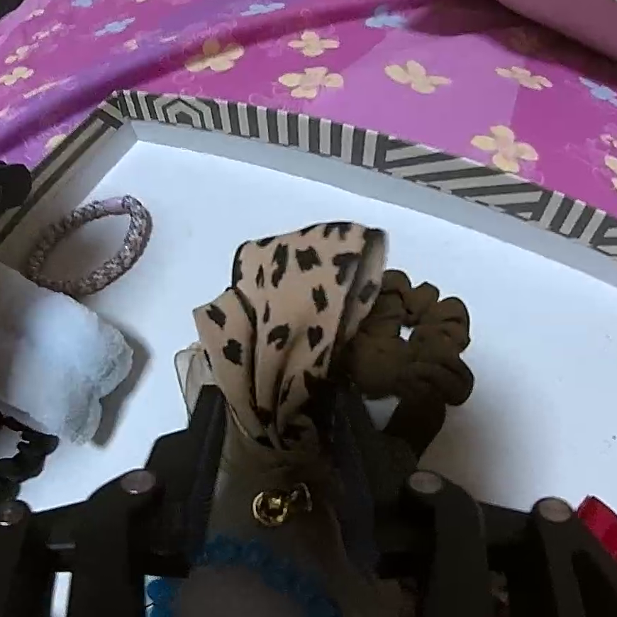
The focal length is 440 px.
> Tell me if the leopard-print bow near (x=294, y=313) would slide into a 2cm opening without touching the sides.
No.
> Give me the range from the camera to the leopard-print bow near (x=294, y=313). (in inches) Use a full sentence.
The estimated depth of the leopard-print bow near (x=294, y=313) from the camera is 4.6in.
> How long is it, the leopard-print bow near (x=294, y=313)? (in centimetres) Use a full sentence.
End to end, the leopard-print bow near (x=294, y=313) spans about 6.2cm.
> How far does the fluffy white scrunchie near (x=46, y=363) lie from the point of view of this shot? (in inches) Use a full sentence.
From where the picture was taken, the fluffy white scrunchie near (x=46, y=363) is about 4.9in away.
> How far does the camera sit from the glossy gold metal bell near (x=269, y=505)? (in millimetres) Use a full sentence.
In camera coordinates, the glossy gold metal bell near (x=269, y=505) has a depth of 118mm.
